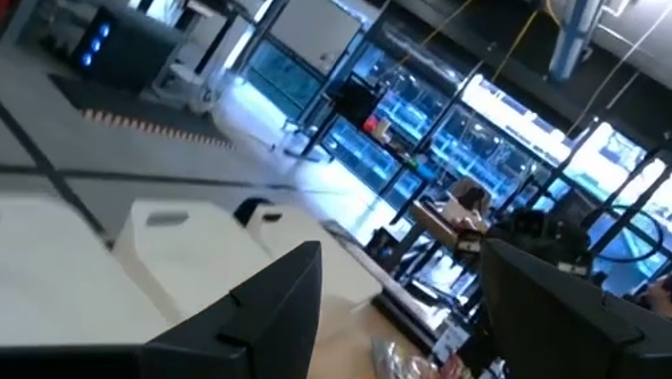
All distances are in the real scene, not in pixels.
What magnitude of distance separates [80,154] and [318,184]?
195.2 cm

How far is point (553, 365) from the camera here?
0.235 feet

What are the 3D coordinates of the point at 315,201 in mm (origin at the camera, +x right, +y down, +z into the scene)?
(-164, 97, 3560)

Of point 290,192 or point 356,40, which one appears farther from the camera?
point 356,40

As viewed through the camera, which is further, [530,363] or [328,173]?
[328,173]

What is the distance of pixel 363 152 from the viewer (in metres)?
4.06

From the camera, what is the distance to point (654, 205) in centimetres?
332.7

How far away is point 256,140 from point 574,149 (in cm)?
286.2

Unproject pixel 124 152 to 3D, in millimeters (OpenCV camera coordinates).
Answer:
(-1180, -209, 2464)

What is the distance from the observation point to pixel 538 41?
3721 mm

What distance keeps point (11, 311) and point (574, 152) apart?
399.4 cm

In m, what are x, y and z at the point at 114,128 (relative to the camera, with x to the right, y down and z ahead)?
(-1.319, -0.366, 2.635)

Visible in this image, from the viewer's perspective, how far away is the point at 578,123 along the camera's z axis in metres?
3.59

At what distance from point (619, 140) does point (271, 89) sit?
10.494ft

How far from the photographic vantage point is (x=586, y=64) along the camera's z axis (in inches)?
141.88

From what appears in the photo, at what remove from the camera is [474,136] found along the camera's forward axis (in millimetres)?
3796

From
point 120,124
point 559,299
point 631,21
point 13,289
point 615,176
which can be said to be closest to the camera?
point 559,299

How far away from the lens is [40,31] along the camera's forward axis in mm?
2849

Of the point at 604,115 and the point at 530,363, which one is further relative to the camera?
the point at 604,115

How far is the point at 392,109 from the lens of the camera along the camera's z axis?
4017mm

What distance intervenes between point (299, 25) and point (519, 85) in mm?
2158

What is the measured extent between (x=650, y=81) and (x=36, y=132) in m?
4.34

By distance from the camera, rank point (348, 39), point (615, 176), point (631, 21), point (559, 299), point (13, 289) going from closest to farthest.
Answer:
1. point (559, 299)
2. point (13, 289)
3. point (631, 21)
4. point (615, 176)
5. point (348, 39)
